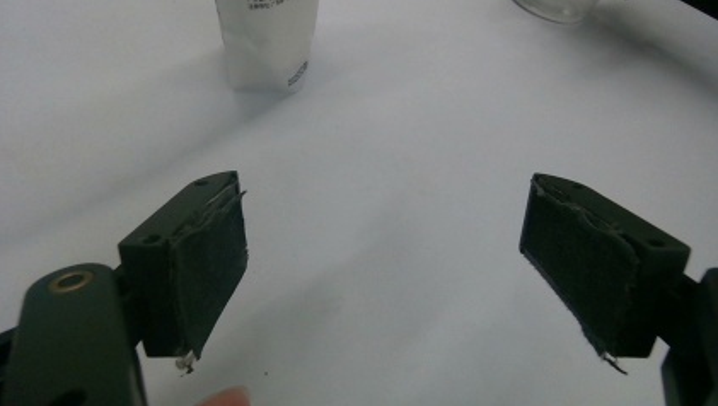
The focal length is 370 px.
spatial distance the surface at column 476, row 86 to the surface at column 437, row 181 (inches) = 3.8
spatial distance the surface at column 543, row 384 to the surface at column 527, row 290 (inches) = 1.5
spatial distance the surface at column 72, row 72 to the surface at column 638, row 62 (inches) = 16.4
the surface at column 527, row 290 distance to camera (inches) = 6.5
